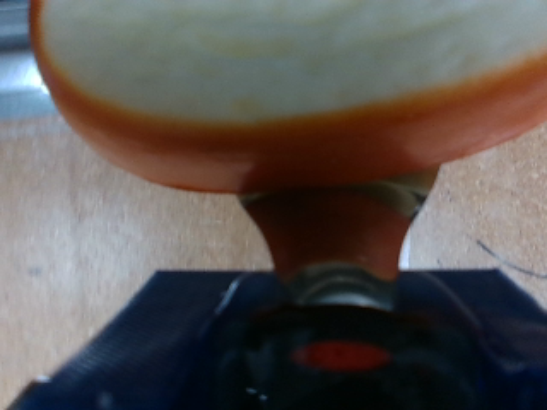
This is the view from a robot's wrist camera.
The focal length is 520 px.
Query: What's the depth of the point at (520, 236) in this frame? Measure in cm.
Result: About 26.1 cm from the camera.
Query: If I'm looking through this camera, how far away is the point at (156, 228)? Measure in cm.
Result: About 25.5 cm from the camera.
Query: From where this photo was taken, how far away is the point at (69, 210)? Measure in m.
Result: Close to 0.254 m.
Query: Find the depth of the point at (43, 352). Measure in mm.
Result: Close to 253 mm.
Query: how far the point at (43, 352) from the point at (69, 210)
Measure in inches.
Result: Roughly 2.7 in in a straight line.
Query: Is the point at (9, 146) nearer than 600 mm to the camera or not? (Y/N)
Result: Y
